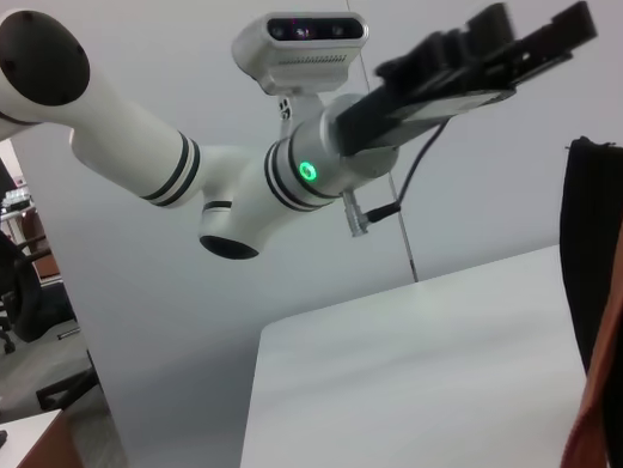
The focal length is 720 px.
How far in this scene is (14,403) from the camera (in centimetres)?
326.3

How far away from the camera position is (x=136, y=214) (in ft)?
2.755

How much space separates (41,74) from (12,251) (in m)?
2.573

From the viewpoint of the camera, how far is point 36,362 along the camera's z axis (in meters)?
3.831

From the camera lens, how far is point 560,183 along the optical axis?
2.765 ft

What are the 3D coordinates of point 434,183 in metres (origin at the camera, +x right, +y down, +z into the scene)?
(0.144, -0.059, 0.842)

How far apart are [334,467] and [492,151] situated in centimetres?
46.6

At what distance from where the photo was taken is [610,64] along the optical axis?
32.09 inches

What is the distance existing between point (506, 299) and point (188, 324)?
1.233 ft

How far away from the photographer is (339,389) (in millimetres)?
613

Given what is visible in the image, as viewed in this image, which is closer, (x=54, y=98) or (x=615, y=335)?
(x=615, y=335)

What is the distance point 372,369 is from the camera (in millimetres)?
636

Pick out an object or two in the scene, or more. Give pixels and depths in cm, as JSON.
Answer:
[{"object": "bag", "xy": [600, 307], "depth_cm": 27.3}, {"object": "bench", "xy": [409, 389], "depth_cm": 58.0}]

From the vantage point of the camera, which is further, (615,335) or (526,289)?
(526,289)

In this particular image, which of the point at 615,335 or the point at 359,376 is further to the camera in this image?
the point at 359,376

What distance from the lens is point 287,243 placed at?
2.792ft

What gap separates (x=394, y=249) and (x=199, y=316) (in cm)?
24.6

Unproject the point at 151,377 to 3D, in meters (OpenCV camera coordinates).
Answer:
(-0.194, 0.174, 0.882)
